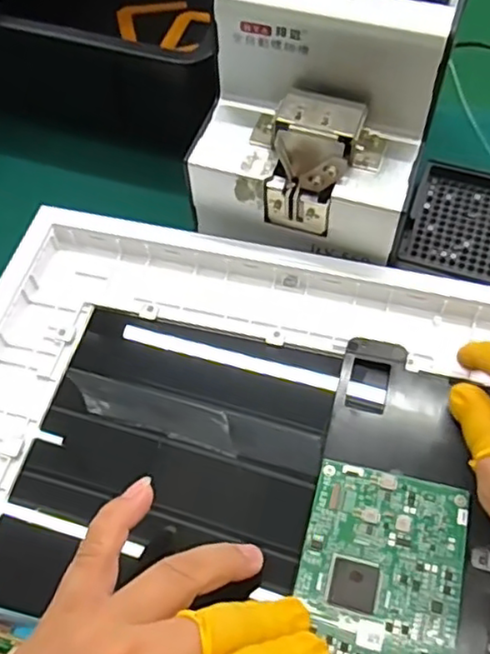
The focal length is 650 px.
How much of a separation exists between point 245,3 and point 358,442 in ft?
0.761

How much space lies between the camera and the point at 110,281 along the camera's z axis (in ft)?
1.273

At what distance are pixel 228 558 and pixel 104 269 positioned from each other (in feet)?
0.652

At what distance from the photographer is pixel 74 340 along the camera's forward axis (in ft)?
1.212

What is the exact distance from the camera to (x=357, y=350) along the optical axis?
13.89 inches

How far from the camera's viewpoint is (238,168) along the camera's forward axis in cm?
35.5

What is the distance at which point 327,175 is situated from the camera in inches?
13.56

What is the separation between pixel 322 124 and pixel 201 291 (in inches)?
4.59

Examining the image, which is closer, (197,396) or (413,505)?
(413,505)

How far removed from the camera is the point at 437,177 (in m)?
0.436

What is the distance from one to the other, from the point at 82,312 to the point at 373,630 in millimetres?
228

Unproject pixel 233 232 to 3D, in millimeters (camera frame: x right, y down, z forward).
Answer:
(-7, -60, 406)

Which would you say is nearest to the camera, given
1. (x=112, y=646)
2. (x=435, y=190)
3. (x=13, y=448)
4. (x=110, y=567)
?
(x=112, y=646)

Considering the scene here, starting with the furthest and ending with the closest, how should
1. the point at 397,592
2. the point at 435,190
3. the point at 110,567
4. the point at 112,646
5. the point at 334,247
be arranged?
the point at 435,190, the point at 334,247, the point at 397,592, the point at 110,567, the point at 112,646

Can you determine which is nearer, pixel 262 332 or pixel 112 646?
pixel 112 646

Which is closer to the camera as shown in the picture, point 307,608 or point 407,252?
point 307,608

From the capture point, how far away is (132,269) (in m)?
0.394

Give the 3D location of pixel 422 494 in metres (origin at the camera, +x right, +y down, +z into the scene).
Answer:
(0.083, 0.079, 0.303)

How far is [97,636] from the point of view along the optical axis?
22.3 cm

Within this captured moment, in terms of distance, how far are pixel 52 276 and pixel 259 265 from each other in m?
0.126

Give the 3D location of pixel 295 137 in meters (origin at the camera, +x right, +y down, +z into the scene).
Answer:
(0.027, -0.101, 0.344)

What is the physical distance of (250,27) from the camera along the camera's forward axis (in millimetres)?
339

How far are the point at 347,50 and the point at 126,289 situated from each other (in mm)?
181
